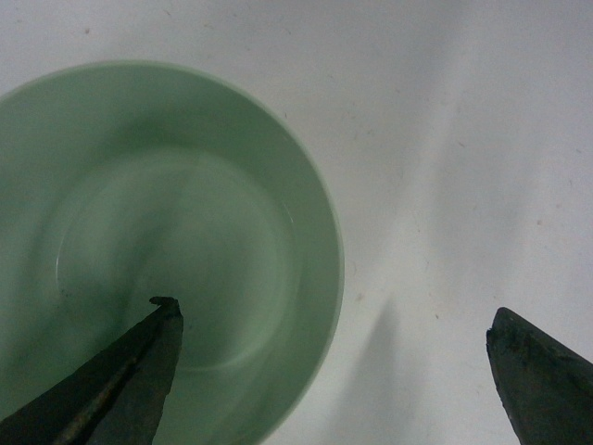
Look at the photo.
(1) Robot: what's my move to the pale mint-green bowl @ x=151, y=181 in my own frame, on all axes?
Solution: To get to the pale mint-green bowl @ x=151, y=181: 67 mm to the left, 16 mm up and 54 mm forward.
